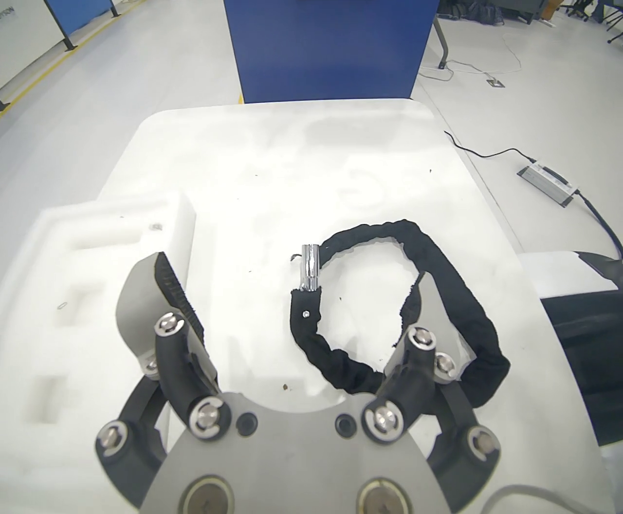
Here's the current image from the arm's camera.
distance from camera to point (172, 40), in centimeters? 236.4
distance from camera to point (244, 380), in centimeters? 21.9
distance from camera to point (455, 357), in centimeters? 8.0
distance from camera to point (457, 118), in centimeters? 151.3
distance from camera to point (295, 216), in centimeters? 32.5
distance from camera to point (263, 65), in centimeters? 48.6
